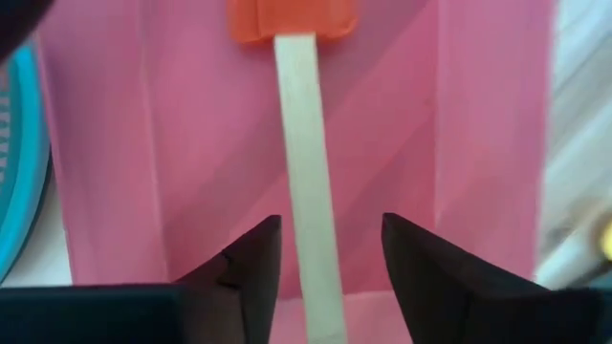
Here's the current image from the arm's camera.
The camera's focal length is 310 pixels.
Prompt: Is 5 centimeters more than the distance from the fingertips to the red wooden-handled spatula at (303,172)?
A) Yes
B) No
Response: A

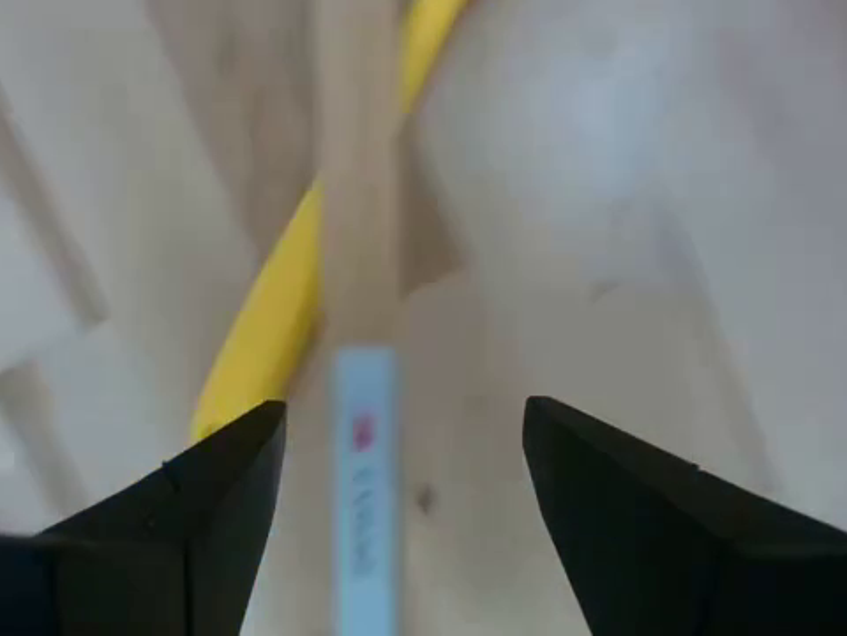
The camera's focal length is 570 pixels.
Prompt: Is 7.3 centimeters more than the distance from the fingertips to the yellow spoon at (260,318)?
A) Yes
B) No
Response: A

